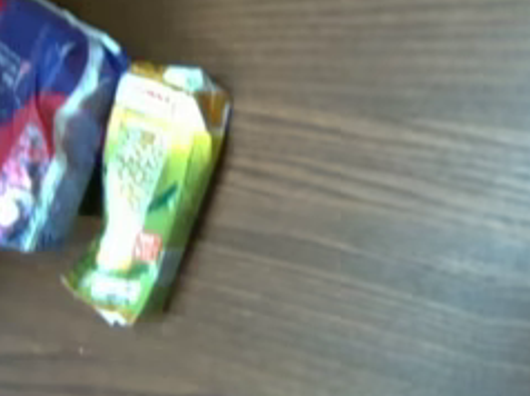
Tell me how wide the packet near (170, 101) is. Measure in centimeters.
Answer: About 5.1 cm
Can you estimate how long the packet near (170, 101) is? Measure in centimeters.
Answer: About 14.0 cm
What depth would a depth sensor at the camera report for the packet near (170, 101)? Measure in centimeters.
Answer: About 38.5 cm
